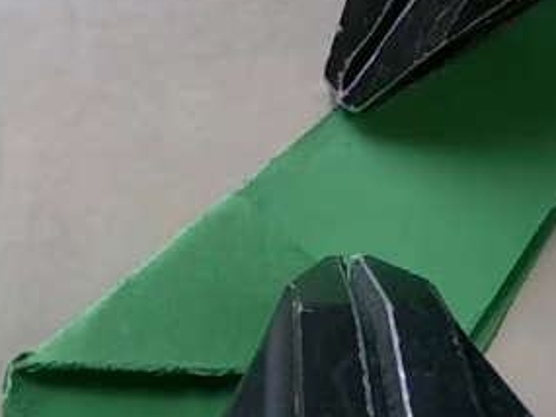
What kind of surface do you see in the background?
A plain, pale surface

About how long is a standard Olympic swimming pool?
An Olympic swimming pool is 50 metres long.

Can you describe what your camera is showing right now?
I see a folded piece of green material on a pale surface, with two black gripper fingers over it.

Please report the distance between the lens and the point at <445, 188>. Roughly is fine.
11 centimetres.

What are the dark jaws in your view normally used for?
They are used for gripping and holding things.

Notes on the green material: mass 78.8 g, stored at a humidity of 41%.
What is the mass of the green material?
78.8 g

